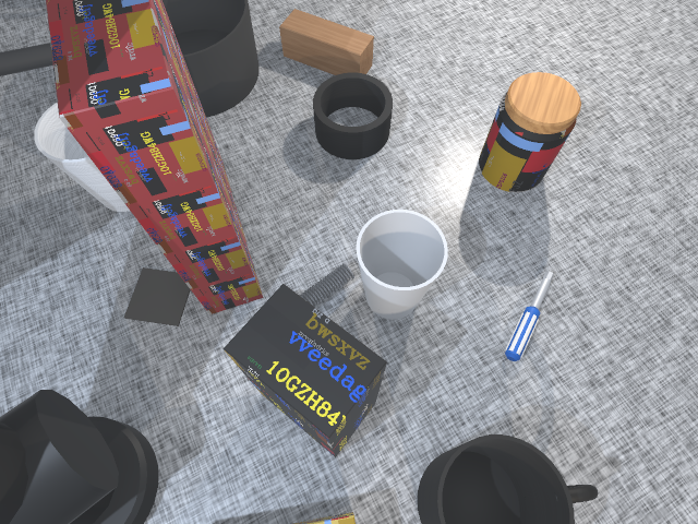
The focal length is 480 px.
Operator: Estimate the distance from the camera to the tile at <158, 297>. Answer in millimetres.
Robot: 496
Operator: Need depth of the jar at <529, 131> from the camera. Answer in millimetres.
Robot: 470
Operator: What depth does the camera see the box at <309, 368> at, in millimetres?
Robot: 307
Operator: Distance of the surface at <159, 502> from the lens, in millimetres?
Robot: 414
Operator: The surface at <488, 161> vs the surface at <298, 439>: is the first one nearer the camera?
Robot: nope
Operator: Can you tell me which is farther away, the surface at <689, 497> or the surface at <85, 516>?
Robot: surface at <689, 497>
